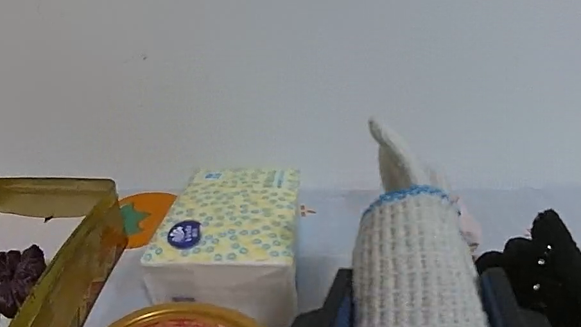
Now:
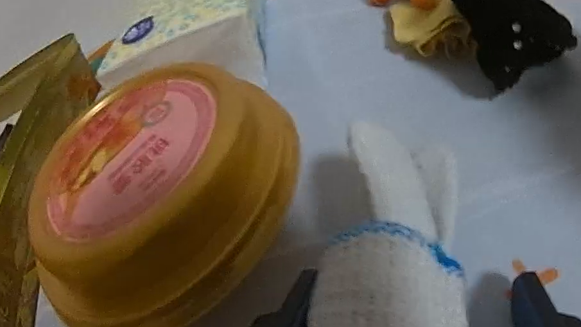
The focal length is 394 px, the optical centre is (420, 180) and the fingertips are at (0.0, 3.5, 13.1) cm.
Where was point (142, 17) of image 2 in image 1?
[189, 217]
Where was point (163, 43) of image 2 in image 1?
[210, 264]
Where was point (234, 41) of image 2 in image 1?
[277, 284]
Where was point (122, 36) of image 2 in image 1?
[167, 229]
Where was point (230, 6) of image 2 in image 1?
[277, 252]
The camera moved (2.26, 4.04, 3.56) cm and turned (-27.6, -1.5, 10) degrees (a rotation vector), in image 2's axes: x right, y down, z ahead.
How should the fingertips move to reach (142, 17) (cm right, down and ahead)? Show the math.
Match in image 1: (189, 217)
Lens distortion: too large to triangulate
Depth by eye ≈ 17.7 cm
Right of the camera ≈ -16.6 cm
Down from the camera ≈ -9.7 cm
From the fingertips = (right, down, depth) - fingertips = (-16.6, -9.7, 17.7) - (0.0, 3.5, 13.1) = (-16.6, -13.2, 4.6) cm
Between the fingers? no
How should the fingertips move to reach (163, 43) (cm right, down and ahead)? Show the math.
Match in image 1: (210, 264)
Lens distortion: too large to triangulate
Depth by eye ≈ 15.8 cm
Right of the camera ≈ -12.9 cm
Down from the camera ≈ -6.9 cm
From the fingertips = (right, down, depth) - fingertips = (-12.9, -6.9, 15.8) - (0.0, 3.5, 13.1) = (-12.9, -10.4, 2.7) cm
Between the fingers? no
